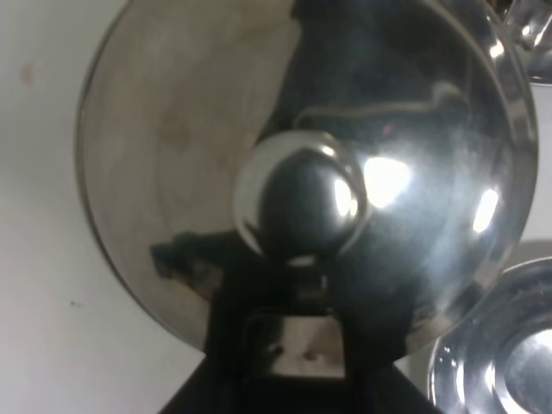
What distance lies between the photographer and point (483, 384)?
19.5 cm

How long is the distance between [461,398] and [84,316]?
5.99 inches

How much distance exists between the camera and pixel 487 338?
0.19 meters

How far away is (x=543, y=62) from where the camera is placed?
172 millimetres

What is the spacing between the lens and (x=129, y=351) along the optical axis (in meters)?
0.22

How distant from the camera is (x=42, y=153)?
0.22 m

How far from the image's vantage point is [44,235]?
22.1 cm

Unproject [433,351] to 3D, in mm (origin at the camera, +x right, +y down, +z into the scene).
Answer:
(58, 54, 195)

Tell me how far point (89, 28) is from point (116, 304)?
111 millimetres

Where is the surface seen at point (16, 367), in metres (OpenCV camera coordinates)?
(-0.112, 0.070, 0.228)

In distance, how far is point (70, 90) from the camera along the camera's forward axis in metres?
0.21

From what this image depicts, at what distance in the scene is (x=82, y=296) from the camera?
220 mm

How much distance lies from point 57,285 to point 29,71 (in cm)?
8.9

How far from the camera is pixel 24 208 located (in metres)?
0.22

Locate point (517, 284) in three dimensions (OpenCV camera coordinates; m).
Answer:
(0.086, 0.028, 0.189)

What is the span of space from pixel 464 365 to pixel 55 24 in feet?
0.67

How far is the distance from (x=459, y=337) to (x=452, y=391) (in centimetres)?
2.1

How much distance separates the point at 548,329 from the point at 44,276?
0.649ft
